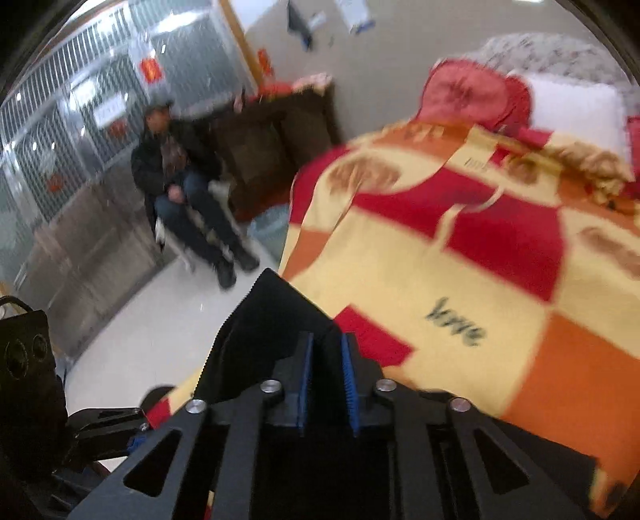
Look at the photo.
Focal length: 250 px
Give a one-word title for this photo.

Bedroom

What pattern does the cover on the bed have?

Large coloured checks

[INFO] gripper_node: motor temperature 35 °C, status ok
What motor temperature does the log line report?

35 °C

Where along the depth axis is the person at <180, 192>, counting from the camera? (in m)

The person at <180, 192> sits about 1.20 m away.

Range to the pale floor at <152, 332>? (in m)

Its depth is about 1.30 m.

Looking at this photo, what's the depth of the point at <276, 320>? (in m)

Depth: 0.13 m.

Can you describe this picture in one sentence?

A black gripper grasps dark cloth beside a bed with a colourful blanket, while a person in dark clothes sits across the room.

